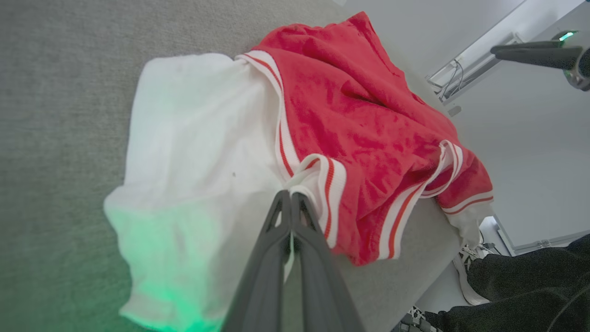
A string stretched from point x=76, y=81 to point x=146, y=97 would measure 1.1 inches.
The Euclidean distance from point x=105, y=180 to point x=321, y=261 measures 3.5 inches.
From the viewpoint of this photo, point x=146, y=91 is 4.3 inches away.
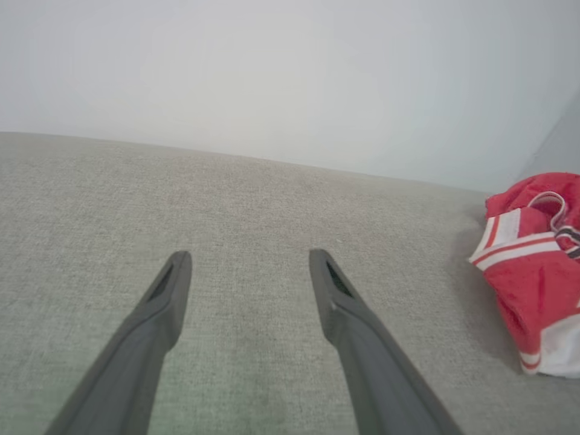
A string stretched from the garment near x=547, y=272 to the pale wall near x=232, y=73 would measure 17.2 inches.
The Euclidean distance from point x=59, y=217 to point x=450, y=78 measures 23.5 inches.
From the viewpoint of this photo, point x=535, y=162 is 26.6 inches away.
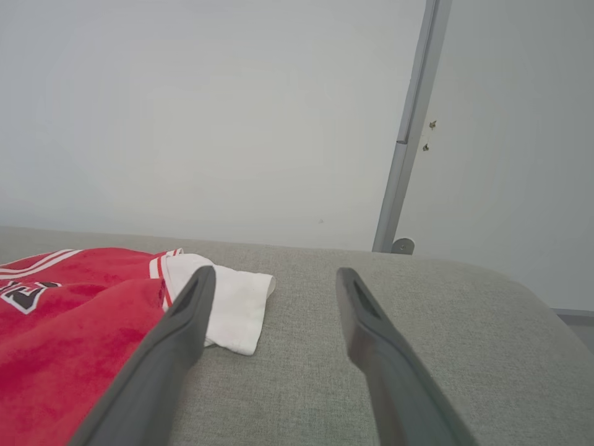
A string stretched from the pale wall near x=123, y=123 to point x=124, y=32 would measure 5.1 inches.
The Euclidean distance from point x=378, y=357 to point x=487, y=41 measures 21.8 inches.
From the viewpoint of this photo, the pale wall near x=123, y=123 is 18.3 inches away.
